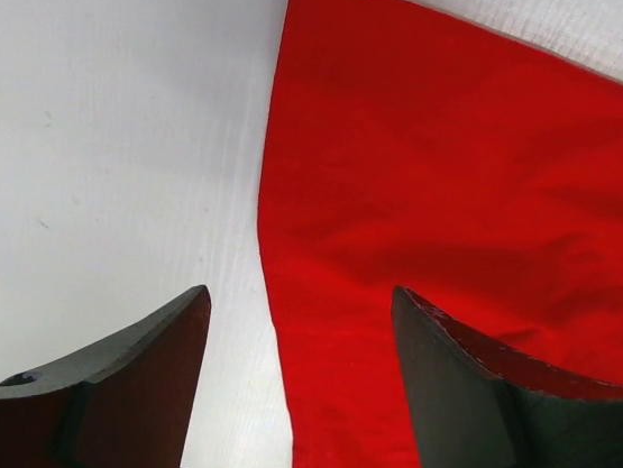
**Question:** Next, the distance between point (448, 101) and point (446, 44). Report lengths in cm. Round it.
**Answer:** Approx. 2 cm.

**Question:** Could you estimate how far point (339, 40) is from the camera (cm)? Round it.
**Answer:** Approx. 17 cm.

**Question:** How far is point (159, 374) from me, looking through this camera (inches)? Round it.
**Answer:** Approx. 4 in.

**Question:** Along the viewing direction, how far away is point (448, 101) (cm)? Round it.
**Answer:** Approx. 18 cm.

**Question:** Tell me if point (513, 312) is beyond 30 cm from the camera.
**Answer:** Nope.

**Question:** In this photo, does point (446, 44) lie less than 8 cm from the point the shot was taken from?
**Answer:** Nope.

